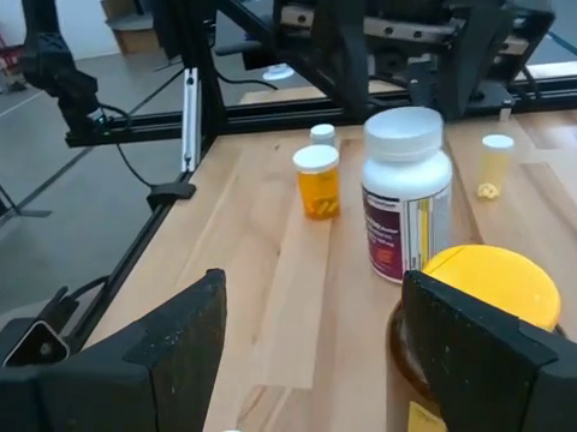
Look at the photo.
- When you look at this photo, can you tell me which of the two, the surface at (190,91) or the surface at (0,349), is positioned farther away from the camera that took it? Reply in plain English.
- Between the surface at (190,91) and the surface at (0,349), the more distant from the lens is the surface at (190,91).
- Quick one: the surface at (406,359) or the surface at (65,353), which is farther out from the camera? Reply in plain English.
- Of the two, the surface at (65,353) and the surface at (406,359), the farther is the surface at (65,353).
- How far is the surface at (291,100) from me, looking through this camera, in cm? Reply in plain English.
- From the viewpoint of this photo, the surface at (291,100) is 63.5 centimeters away.
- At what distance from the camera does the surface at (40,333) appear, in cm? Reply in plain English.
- Relative to the camera, the surface at (40,333) sits at a depth of 28.0 centimeters.
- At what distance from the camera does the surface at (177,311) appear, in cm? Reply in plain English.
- The surface at (177,311) is at a depth of 7.8 centimeters.
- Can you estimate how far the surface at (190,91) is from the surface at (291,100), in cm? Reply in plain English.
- The distance from the surface at (291,100) to the surface at (190,91) is 16.7 centimeters.
